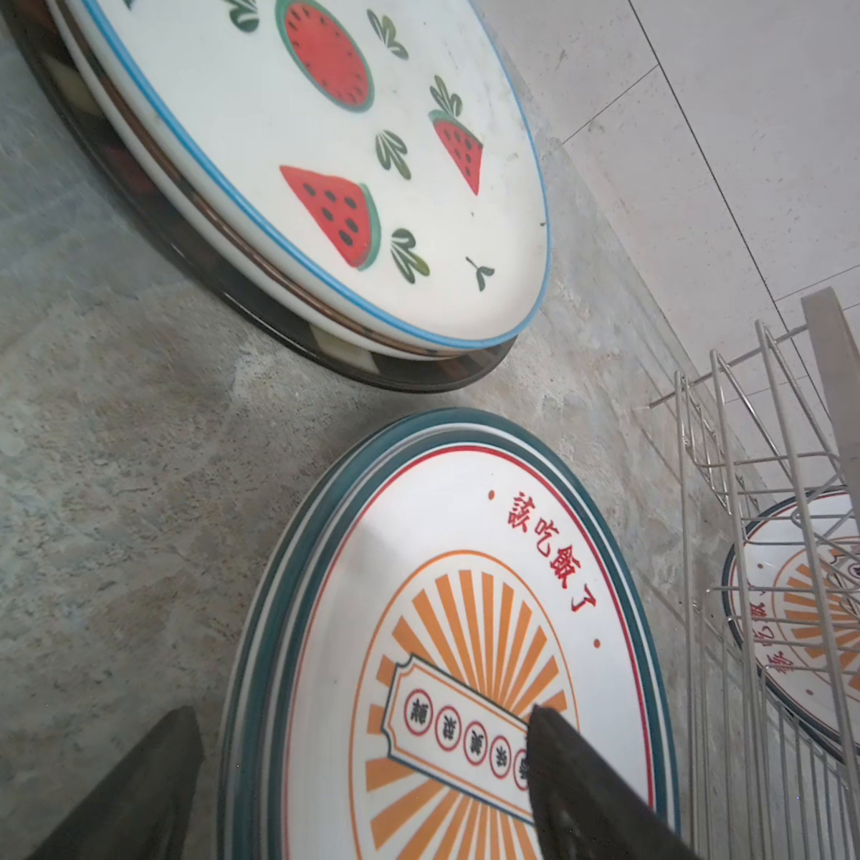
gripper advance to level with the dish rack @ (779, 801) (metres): 0.138
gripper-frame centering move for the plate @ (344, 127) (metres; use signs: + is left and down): 0.003, -0.108
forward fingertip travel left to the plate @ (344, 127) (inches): 5.0
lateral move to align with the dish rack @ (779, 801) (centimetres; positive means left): -30.3
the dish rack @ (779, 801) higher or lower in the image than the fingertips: lower
